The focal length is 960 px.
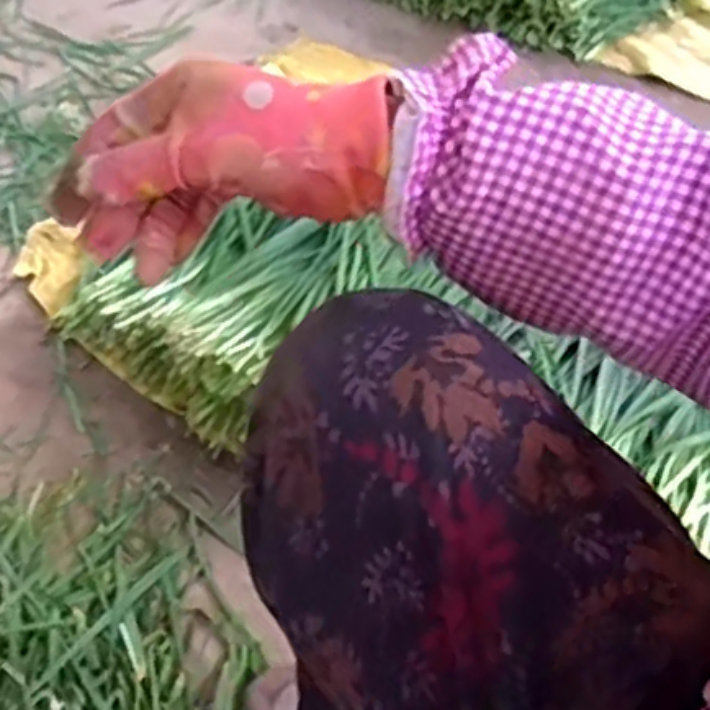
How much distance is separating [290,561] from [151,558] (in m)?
0.434

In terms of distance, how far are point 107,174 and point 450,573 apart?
0.677 feet

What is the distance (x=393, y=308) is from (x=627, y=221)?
9.4 centimetres

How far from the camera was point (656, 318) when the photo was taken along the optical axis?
385 millimetres

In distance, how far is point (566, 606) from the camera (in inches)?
14.28

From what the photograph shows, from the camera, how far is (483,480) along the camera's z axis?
0.360 meters

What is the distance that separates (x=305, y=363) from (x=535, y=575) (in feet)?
0.377

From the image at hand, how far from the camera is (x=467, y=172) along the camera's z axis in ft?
1.207

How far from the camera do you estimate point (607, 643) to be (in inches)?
14.35

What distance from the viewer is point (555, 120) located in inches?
14.47

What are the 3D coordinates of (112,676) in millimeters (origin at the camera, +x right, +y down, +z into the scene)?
(-177, 233, 702)

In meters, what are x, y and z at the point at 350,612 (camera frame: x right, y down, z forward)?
(-0.002, 0.098, 0.373)

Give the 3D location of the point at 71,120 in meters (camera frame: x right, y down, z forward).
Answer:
(-0.341, -0.282, 1.129)

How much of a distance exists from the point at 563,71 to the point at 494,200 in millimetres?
1045

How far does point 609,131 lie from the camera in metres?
0.367

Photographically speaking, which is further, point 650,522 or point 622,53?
point 622,53

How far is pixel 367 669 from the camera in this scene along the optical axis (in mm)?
380

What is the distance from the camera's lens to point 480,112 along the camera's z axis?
367 mm

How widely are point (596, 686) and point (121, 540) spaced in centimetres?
51.5

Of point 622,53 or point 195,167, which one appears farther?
point 622,53
